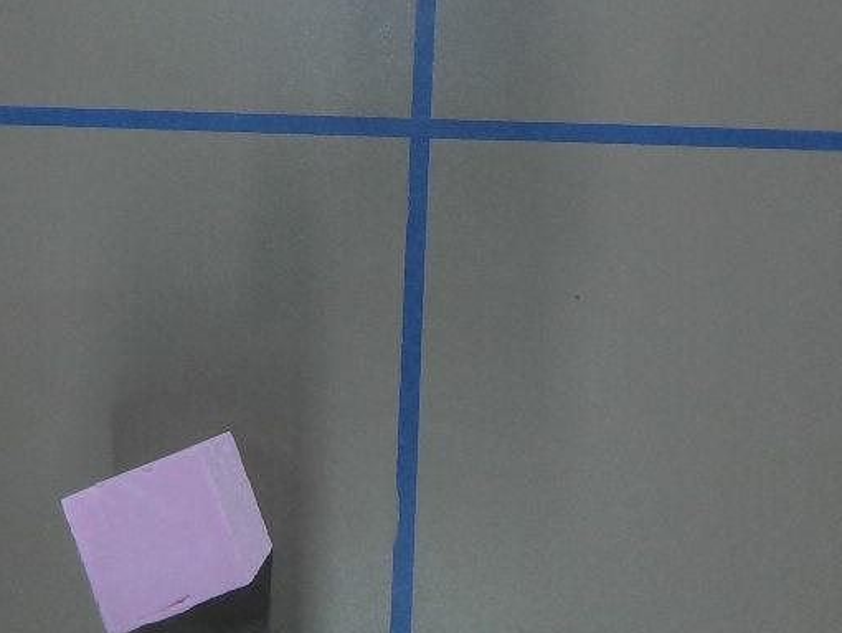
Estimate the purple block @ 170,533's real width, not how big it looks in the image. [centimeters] I'd say 7.8 cm.
